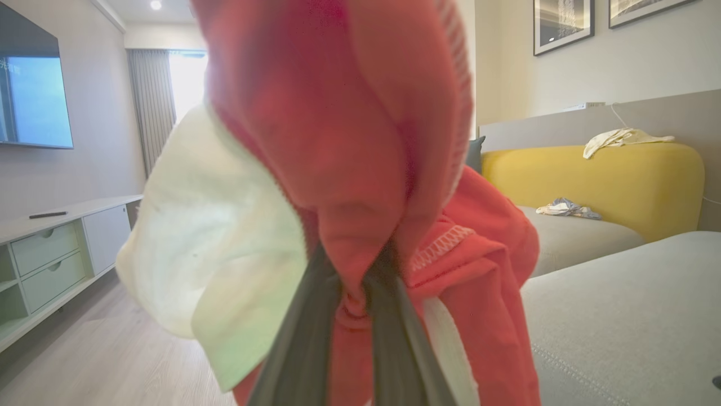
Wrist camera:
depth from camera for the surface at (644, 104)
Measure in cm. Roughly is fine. It's 122 cm away.
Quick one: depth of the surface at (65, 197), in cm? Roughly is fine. It's roughly 165 cm from the lens.
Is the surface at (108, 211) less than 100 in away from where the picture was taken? yes
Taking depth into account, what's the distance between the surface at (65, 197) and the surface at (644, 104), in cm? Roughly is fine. roughly 322 cm
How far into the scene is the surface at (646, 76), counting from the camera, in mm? About 1441 mm from the camera.
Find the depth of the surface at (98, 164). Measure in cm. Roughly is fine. It's roughly 206 cm from the lens.
